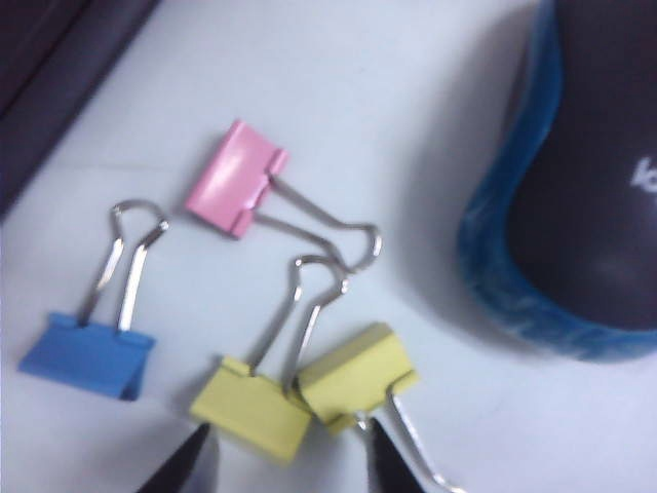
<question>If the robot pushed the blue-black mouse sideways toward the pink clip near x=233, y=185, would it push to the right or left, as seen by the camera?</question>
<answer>left</answer>
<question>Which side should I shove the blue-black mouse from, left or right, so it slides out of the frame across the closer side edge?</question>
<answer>left</answer>
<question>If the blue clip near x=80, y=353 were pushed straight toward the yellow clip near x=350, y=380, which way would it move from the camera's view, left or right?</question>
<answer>right</answer>
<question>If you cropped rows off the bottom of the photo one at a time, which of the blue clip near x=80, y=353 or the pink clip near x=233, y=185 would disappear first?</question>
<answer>the blue clip</answer>
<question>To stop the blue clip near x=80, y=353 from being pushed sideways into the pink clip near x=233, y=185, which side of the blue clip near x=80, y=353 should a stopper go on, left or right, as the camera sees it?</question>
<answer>right</answer>
